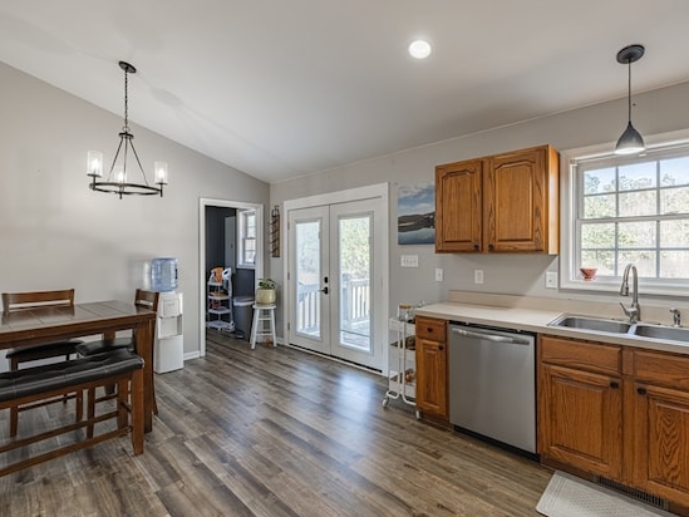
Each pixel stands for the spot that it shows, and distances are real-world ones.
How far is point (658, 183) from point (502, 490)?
2.28 m

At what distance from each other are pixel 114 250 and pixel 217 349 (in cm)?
188

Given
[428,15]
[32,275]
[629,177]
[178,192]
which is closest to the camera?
[428,15]

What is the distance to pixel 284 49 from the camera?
2568mm

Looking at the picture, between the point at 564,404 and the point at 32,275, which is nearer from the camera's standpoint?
the point at 564,404

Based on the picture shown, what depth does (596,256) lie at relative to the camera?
102 inches

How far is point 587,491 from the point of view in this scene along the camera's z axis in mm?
1985

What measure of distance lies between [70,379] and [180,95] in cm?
264

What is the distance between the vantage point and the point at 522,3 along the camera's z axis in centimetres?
182

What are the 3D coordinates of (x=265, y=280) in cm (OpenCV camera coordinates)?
(-117, 33, 539)

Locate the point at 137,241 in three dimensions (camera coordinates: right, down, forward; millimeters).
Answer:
(-2430, -202, 4346)

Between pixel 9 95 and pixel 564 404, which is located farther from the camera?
pixel 9 95

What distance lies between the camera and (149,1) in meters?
2.39

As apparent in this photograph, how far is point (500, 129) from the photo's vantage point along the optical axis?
2984mm

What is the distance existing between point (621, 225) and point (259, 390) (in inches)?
137

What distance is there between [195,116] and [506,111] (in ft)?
10.2

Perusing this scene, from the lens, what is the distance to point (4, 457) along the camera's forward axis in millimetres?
2544

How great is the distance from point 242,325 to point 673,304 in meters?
5.30

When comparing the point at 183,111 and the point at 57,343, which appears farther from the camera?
the point at 183,111

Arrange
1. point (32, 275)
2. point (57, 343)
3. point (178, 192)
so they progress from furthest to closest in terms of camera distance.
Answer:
point (178, 192) → point (32, 275) → point (57, 343)

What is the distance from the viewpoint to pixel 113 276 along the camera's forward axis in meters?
4.18

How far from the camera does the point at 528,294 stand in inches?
111

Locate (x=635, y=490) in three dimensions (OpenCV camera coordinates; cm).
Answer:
(167, 133, 193)
